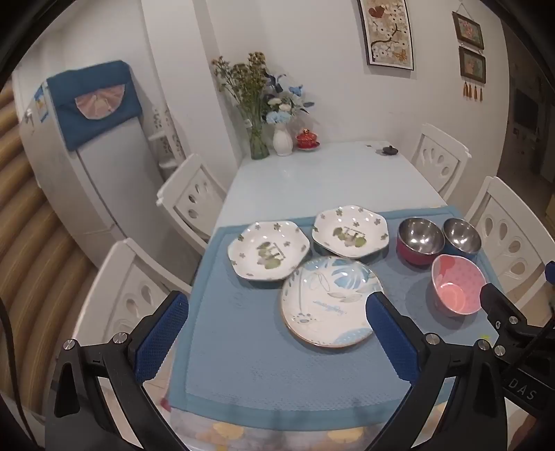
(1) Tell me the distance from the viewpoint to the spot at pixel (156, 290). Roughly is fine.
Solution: 49 centimetres
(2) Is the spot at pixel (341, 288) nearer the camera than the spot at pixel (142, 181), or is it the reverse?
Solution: the spot at pixel (341, 288)
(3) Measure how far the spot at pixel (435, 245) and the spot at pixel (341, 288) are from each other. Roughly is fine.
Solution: 24 centimetres
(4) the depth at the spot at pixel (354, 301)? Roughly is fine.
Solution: 38 centimetres
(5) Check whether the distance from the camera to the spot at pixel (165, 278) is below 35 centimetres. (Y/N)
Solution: N
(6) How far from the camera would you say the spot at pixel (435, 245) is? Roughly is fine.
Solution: 38 centimetres
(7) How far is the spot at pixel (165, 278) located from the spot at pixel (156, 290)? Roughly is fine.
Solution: 4 centimetres
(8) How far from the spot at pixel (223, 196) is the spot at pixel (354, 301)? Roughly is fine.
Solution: 71 centimetres
